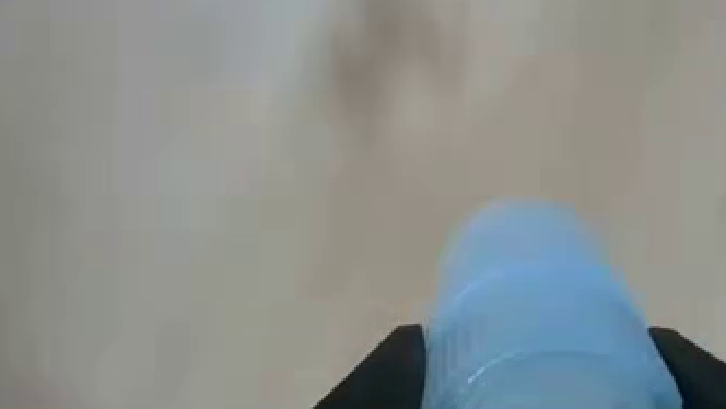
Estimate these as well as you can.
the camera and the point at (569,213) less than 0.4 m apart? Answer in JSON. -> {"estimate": true}
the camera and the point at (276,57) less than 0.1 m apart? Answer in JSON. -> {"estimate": false}
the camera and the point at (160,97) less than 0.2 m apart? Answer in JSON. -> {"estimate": false}
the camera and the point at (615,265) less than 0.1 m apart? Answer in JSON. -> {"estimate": false}
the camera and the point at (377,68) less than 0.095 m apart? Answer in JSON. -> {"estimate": false}
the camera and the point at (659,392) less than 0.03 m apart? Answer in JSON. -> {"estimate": false}
